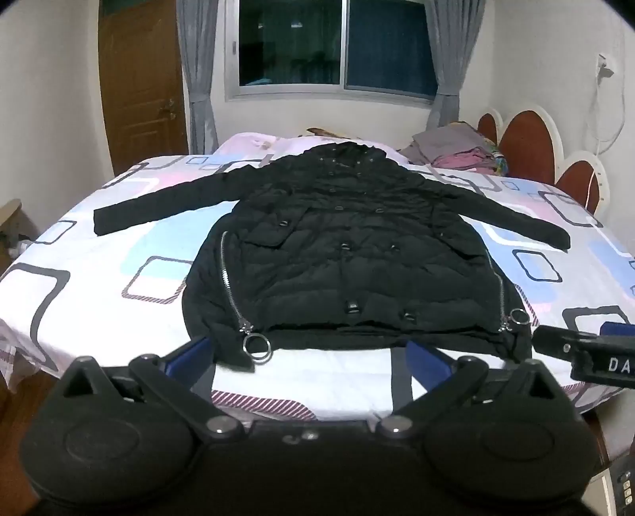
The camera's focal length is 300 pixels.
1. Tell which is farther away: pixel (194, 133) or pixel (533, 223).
pixel (194, 133)
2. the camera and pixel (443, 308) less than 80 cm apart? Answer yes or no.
yes
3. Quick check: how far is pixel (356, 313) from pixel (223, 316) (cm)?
approx. 15.4 cm
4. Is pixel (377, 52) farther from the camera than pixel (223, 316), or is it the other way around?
pixel (377, 52)
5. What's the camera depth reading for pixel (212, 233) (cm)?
approx. 47.0 cm
